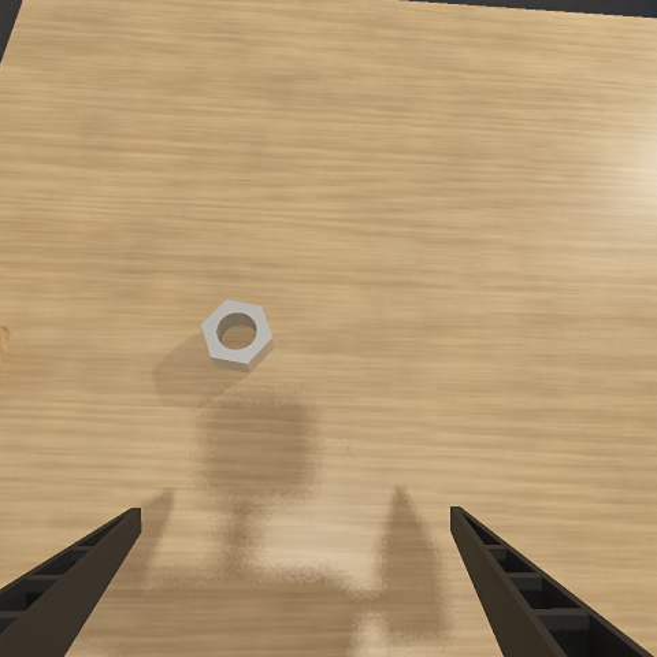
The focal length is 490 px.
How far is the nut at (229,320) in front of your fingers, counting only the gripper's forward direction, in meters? 0.102
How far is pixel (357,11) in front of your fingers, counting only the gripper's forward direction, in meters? 0.232
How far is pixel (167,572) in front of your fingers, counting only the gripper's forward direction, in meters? 0.054
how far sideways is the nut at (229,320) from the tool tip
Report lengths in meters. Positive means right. -0.041
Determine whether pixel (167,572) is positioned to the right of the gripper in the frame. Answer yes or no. No.
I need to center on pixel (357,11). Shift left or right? right
